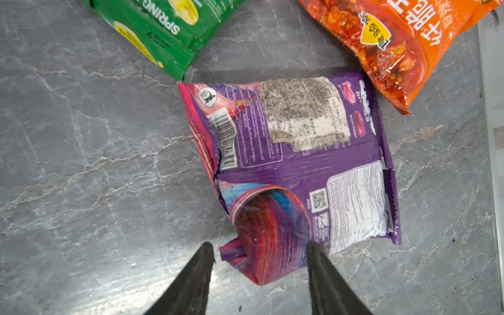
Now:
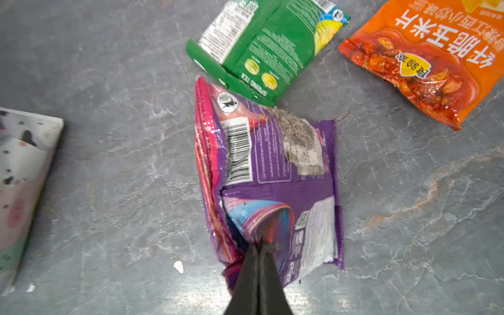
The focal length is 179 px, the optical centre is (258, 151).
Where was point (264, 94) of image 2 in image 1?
[175, 30]
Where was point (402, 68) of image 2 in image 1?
[363, 33]
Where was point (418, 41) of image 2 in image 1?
[379, 1]
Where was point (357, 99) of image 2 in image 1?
[310, 64]
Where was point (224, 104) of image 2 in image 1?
moved
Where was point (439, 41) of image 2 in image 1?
[399, 5]
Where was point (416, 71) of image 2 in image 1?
[378, 39]
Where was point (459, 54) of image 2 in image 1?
[415, 26]
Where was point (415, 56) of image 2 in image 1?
[376, 19]
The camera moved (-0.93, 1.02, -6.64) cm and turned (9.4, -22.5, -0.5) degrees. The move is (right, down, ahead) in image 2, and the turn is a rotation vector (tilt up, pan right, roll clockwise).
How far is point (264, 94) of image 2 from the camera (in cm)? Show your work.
Same point in image 1: (175, 30)
Lens distortion: small, but non-square pixels can throw off triangulation
Depth by eye ≈ 18.1 cm
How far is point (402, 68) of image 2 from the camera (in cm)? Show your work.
Same point in image 1: (363, 33)
Lens distortion: small, but non-square pixels can throw off triangulation
Depth by eye ≈ 17.5 cm
